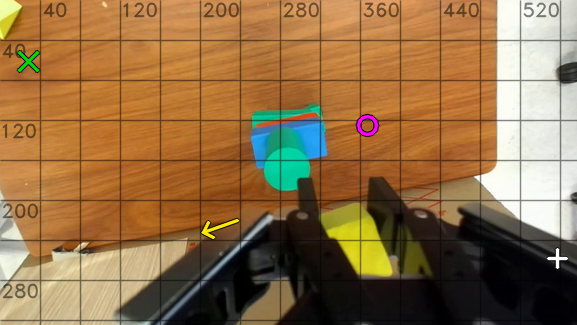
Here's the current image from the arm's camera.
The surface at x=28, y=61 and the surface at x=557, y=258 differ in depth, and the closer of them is the surface at x=557, y=258.
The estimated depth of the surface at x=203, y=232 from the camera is 42.4 cm.
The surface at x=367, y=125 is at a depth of 39.5 cm.
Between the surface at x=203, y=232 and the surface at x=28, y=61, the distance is 26.4 cm.
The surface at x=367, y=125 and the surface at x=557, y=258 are 30.7 cm apart.
